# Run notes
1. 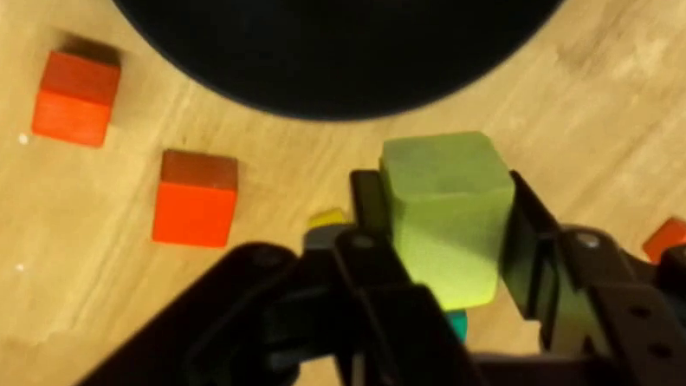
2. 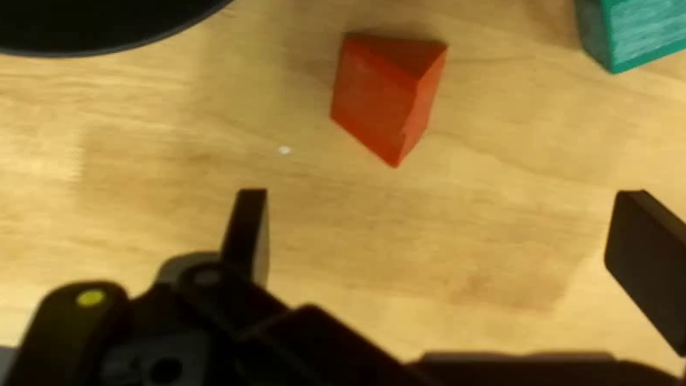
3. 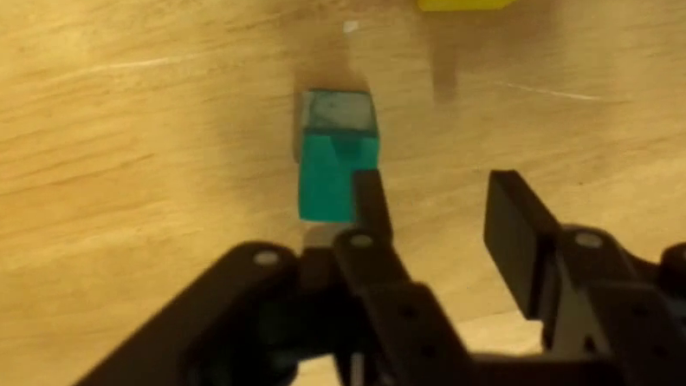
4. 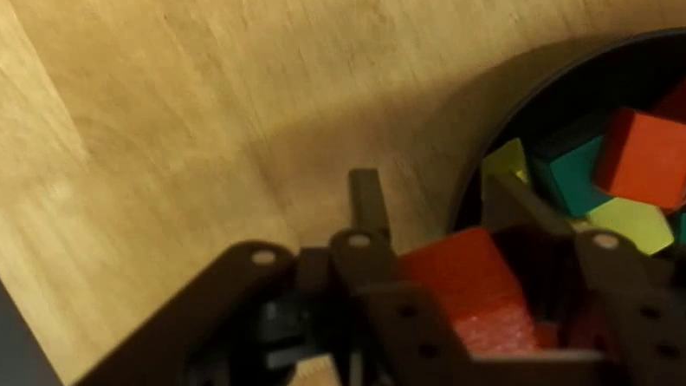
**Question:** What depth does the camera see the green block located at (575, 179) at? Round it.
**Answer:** 26 centimetres

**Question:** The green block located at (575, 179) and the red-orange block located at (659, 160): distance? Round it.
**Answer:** 3 centimetres

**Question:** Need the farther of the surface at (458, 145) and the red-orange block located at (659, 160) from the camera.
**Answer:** the surface at (458, 145)

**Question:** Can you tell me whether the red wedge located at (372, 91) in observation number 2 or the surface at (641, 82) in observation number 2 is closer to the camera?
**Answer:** the red wedge located at (372, 91) in observation number 2

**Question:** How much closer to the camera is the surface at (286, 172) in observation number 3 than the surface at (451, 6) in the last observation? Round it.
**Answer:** 4 centimetres

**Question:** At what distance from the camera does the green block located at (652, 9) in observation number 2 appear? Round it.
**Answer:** 25 centimetres

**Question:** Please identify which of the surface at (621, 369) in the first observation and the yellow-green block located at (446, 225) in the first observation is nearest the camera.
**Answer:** the surface at (621, 369) in the first observation

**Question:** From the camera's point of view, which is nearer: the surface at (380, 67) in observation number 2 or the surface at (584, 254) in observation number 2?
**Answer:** the surface at (380, 67) in observation number 2

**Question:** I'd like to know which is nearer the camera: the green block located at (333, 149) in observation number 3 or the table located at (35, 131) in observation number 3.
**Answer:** the green block

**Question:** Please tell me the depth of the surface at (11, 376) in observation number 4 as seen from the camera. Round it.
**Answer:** 33 centimetres

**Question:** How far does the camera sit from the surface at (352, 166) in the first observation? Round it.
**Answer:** 34 centimetres

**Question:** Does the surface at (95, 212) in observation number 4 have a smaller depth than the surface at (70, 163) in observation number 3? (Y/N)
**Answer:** N

